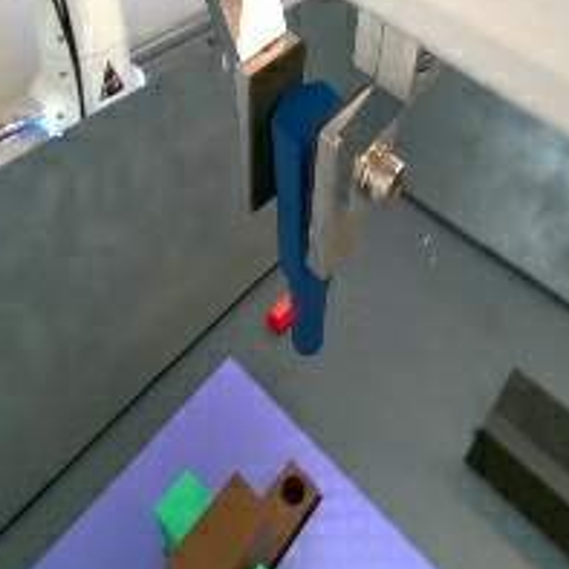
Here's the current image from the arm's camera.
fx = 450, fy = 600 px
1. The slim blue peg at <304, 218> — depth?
14.3 centimetres
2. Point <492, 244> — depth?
60.6 centimetres
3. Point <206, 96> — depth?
51.7 centimetres
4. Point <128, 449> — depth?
43.2 centimetres
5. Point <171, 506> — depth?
29.5 centimetres
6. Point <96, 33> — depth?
54.2 centimetres
